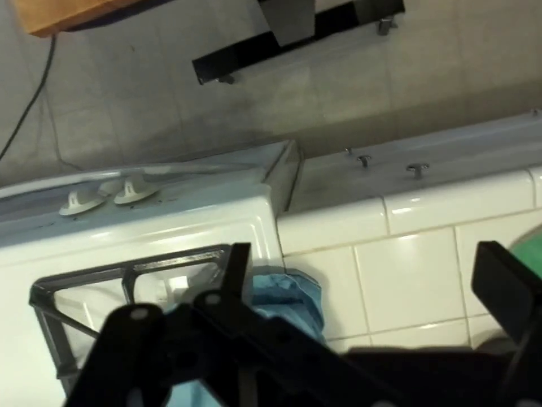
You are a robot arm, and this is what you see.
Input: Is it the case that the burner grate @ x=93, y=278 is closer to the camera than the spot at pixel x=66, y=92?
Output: yep
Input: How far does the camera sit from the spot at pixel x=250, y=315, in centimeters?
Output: 10.6 centimeters
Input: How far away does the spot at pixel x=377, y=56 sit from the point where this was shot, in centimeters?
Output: 132.3 centimeters
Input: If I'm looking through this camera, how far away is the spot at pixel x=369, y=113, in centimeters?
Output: 135.8 centimeters
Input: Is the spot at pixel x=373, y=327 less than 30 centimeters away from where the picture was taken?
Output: nope
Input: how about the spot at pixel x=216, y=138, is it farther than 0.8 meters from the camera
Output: yep
